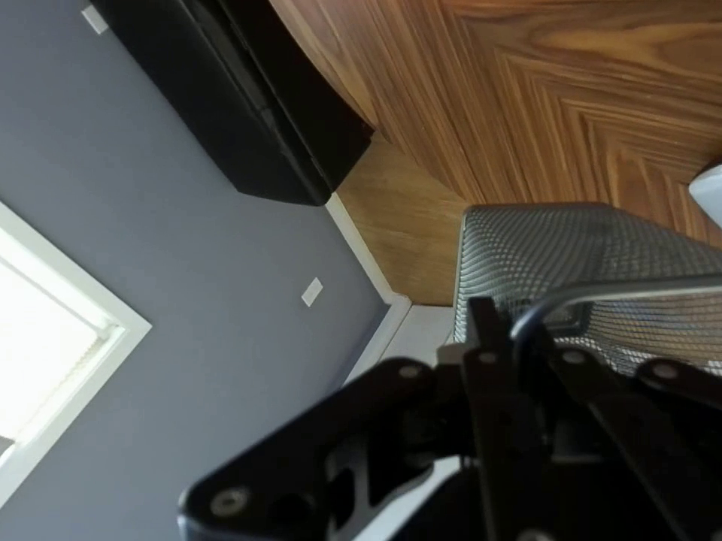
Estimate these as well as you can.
Seen from the camera, point <419, 57> lies at a depth of 0.42 m.
Along the camera's viewing axis, point <223, 260> is 2.40 m out.
The camera sees point <319, 322> at a depth of 3.01 m.
Taking point <219, 144> as the reference, point <325, 240> is farther away by 0.85 m.
From the lens, point <462, 110> is about 0.44 m away.
The camera's distance to point <474, 181> comes out to 0.51 m.
